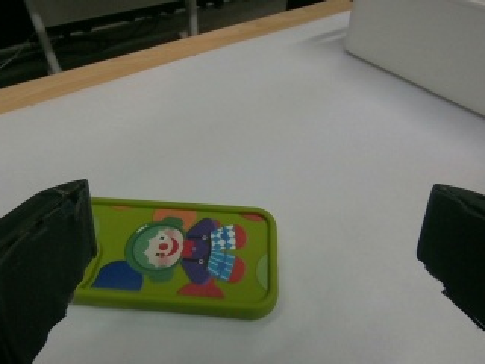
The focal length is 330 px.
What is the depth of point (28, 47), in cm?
177.2
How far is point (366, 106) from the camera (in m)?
0.342
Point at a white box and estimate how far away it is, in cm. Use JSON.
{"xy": [463, 46], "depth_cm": 31.3}
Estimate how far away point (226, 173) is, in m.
0.272
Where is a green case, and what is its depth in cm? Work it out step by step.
Position in the image: (184, 261)
Edges: (174, 311), (184, 203)
Size in the image = sqrt((184 - 174)^2 + (311 - 203)^2) = 108 px
Real size: about 7.3 cm
Depth = focal length * real size / size in the image = 330 * 7.3 / 108 = 22.3 cm
